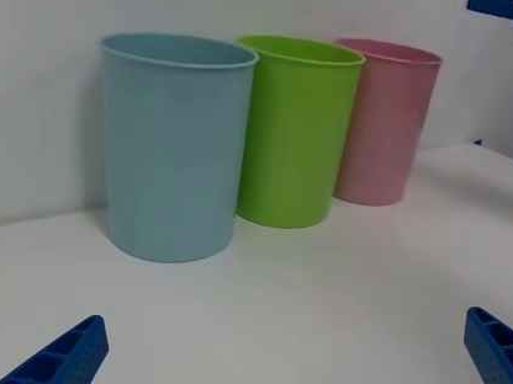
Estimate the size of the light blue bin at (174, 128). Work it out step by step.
Real size ≈ 25.2 cm
Edges: (180, 36), (180, 261)
Size in pixels = 261 − 36 = 225 px
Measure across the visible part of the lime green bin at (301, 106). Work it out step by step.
Real size ≈ 24.4 cm
Edges: (300, 40), (300, 227)
Size in pixels = 227 − 40 = 187 px
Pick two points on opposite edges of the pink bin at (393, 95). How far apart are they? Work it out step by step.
Real size ≈ 23.6 cm
Edges: (386, 205), (390, 44)
Size in pixels = √((390 − 386)² + (205 − 44)²) = 161 px
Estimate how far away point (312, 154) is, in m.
0.57
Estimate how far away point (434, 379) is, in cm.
41.2
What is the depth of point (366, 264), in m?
0.56
